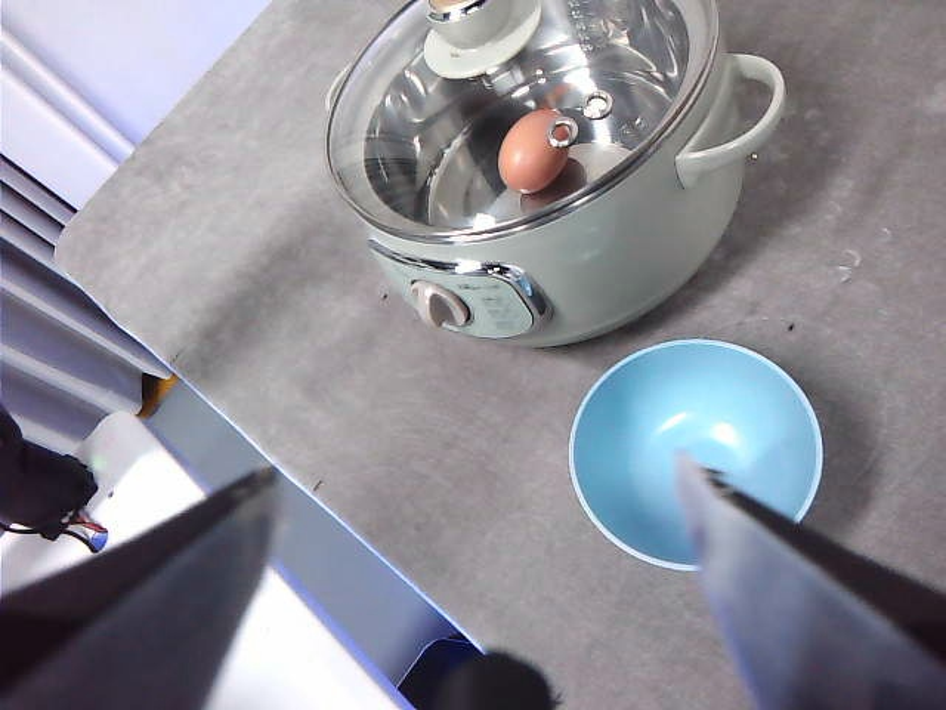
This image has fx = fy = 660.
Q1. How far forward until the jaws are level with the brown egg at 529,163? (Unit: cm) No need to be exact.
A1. 33 cm

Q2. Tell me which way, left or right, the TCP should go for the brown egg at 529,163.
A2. right

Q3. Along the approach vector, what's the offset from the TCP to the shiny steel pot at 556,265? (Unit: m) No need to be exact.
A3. 0.23 m

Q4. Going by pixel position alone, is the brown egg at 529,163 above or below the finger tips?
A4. above

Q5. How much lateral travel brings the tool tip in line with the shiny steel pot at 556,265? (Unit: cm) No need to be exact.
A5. right by 4 cm

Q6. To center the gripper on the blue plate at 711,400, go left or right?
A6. right

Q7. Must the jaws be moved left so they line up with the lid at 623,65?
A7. nope

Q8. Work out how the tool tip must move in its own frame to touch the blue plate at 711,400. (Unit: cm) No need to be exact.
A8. right by 13 cm, down by 9 cm, forward by 22 cm

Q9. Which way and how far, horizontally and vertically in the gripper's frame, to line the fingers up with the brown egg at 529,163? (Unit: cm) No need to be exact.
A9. right by 3 cm, up by 3 cm

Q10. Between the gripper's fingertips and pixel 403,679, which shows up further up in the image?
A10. the gripper's fingertips

